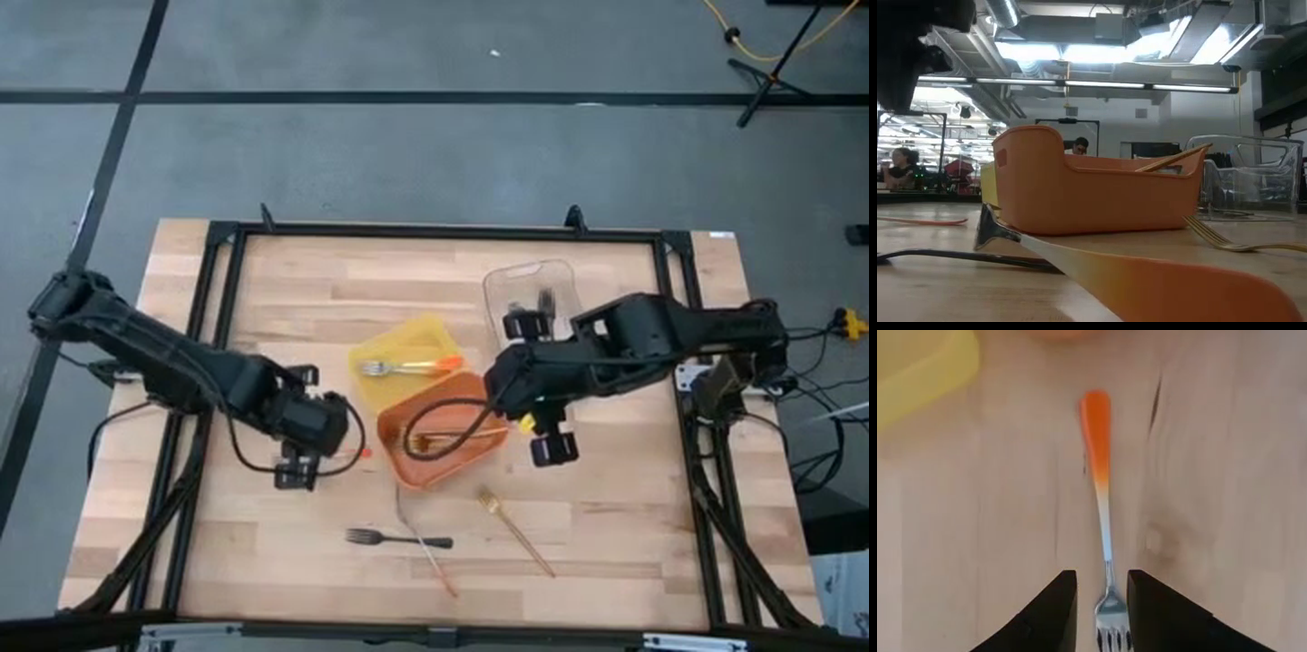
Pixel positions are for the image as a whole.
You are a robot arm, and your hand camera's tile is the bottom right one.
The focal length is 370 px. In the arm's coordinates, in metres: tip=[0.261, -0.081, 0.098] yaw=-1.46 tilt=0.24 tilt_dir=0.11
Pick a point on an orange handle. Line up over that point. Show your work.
Orange handle: at (1099, 507)
Spot straight below the gripper: (1084, 533)
Offset right in the image ≈ 0.009 m
Offset up in the image ≈ 0.015 m
Image right, in the arm's axes = (cos(yaw), sin(yaw)) = (cos(-1.46), sin(-1.46)) = (0.111, -0.994)
Image up, in the arm's axes = (-sin(yaw), cos(yaw)) = (0.994, 0.111)
Move = offset right × image right + offset up × image up = 0.009 × (0.111, -0.994) + 0.015 × (0.994, 0.111) = (0.016, -0.007) m
New position = tip + move = (0.261, -0.081) + (0.016, -0.007) = (0.277, -0.088) m
Distance to move = √(0.016² + (-0.007)²) = 0.017 m
Lined up to begin with (within 0.02 m)? 0.017 < 0.02, so yes
